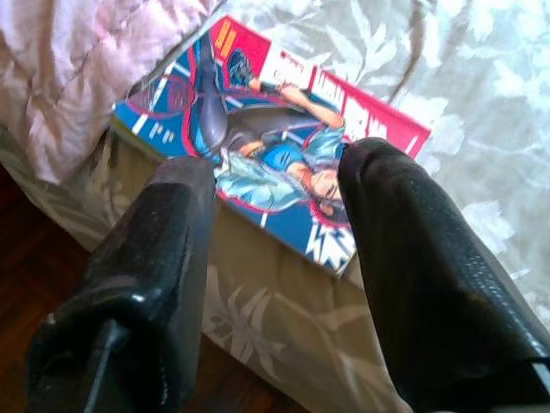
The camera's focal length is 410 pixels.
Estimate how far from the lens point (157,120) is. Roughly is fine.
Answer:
Somewhere near 32 centimeters.
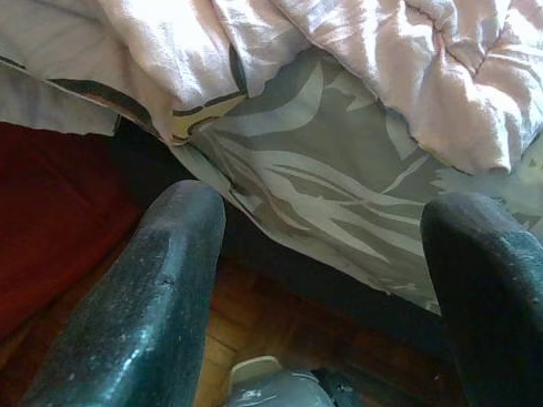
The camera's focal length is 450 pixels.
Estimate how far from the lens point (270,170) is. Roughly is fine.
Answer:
Somewhere near 34 centimeters.
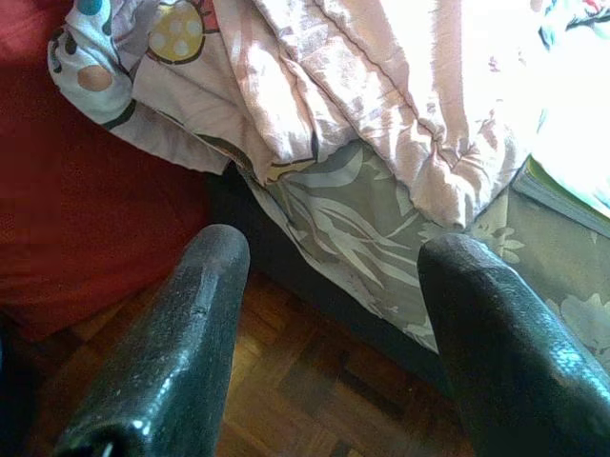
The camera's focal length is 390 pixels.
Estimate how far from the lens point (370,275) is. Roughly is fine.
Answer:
Somewhere near 47 centimeters.
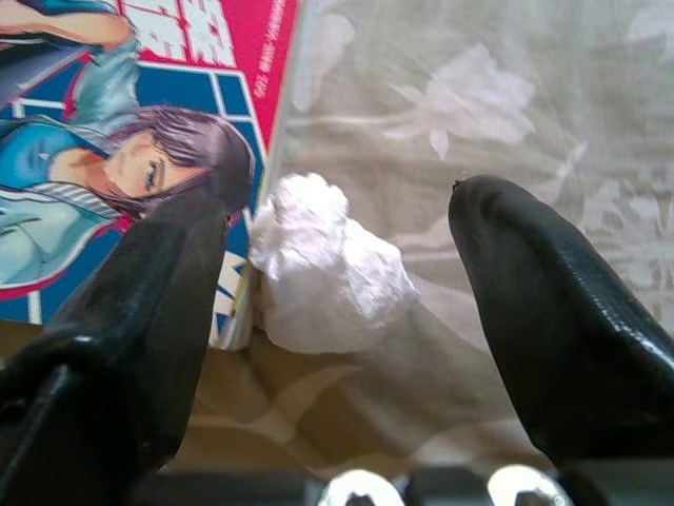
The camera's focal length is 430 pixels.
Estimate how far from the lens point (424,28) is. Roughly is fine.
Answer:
Somewhere near 17 centimeters.
